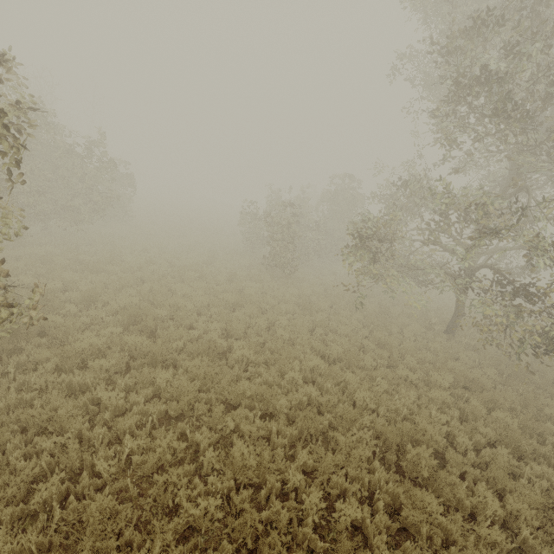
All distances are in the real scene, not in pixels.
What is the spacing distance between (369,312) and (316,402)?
786 centimetres

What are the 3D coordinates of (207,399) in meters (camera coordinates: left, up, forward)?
(1.65, -2.89, 6.55)

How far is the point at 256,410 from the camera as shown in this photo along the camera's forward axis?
6.30 meters

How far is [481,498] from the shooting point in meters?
5.15

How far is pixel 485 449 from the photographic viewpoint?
6.74 metres

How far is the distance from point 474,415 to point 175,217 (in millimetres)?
29443

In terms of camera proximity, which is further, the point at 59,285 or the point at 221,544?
the point at 59,285

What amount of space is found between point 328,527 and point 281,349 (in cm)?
469

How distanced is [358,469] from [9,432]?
21.0 feet

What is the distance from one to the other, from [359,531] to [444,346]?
9524mm

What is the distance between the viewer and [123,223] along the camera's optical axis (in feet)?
72.7

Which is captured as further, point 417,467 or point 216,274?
point 216,274

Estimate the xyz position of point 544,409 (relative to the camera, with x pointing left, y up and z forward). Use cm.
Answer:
(-856, -423, 888)

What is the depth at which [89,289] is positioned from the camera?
31.2ft

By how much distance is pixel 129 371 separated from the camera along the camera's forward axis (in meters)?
7.05

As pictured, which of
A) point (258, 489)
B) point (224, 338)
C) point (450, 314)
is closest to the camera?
point (258, 489)

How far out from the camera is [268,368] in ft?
25.3

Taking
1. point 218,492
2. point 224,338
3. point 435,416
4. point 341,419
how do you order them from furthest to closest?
1. point 224,338
2. point 435,416
3. point 341,419
4. point 218,492

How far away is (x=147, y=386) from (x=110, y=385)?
0.84 meters

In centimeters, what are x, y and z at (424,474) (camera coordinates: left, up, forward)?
(-289, -388, 543)

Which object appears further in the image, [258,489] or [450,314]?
[450,314]

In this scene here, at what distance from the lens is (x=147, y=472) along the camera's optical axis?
470cm

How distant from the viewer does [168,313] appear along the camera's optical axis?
961 cm
